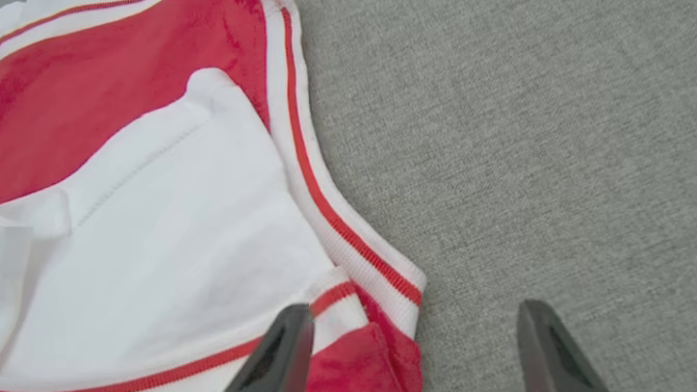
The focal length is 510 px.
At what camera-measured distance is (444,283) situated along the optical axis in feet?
0.426

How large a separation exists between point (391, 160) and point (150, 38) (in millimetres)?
134

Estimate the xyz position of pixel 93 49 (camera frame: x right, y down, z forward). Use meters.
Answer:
(-0.116, -0.066, 0.250)

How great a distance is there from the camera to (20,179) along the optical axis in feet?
0.734

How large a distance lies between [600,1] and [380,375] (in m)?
0.125

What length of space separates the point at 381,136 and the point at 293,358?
0.288ft

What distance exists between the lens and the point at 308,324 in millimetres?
98

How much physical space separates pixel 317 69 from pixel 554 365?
0.457 feet

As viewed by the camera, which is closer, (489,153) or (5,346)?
(489,153)

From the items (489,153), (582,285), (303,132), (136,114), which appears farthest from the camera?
(136,114)

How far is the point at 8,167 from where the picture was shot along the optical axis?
233mm

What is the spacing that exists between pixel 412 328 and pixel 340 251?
30mm

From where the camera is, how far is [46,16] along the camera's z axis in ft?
0.900

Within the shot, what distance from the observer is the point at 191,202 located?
0.170m

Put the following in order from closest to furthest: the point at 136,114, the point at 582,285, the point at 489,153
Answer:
1. the point at 582,285
2. the point at 489,153
3. the point at 136,114

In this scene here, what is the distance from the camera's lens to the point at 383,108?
0.543 feet

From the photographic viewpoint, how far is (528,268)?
12.1 centimetres

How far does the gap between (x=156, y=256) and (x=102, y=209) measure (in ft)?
0.124

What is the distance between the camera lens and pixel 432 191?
0.143 meters

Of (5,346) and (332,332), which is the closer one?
(332,332)

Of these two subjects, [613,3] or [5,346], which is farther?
[5,346]

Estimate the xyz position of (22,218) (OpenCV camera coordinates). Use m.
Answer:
(-0.115, 0.009, 0.192)

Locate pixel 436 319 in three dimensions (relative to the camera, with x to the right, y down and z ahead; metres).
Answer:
(0.022, 0.032, 0.127)
